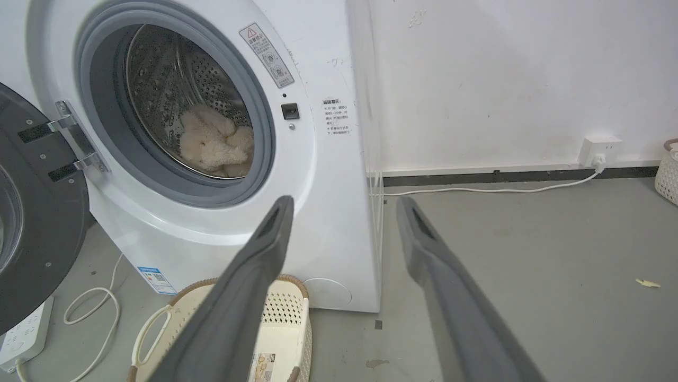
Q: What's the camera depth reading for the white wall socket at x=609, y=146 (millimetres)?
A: 759 millimeters.
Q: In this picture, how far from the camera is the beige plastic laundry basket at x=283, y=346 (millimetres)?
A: 555 millimeters.
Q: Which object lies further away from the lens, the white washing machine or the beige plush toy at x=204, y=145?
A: The beige plush toy.
